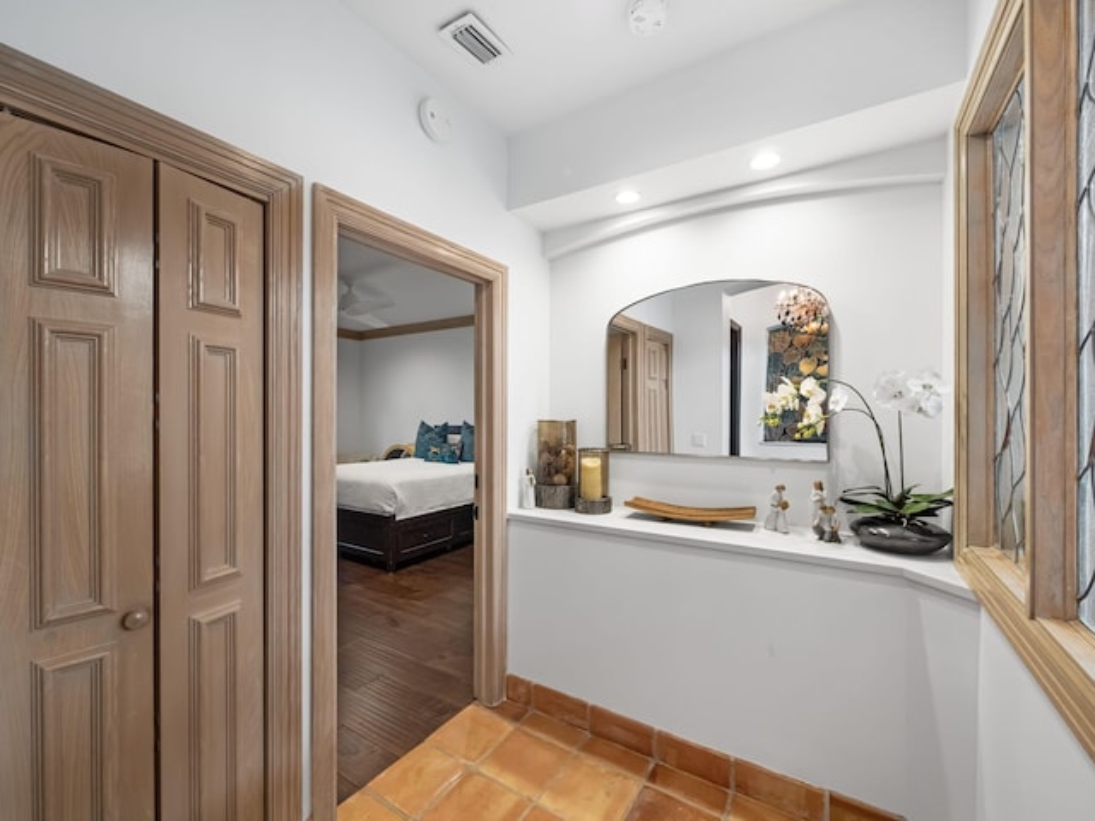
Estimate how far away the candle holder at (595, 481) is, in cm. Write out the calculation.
Opposite edges: (593, 447), (593, 514)
True size ≈ 31.8 cm
Size in pixels = 514 - 447 = 67 px
Focal length ≈ 480 px
Distance from the camera = focal length * true size / size in pixels = 480 * 31.8 / 67 = 227.8 cm
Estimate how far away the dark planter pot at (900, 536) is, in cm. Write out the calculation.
Opposite edges: (852, 531), (951, 540)
True size ≈ 32.7 cm
Size in pixels = sqrt((951 - 852)^2 + (540 - 531)^2) = 99 px
Distance from the camera = focal length * true size / size in pixels = 480 * 32.7 / 99 = 158.5 cm
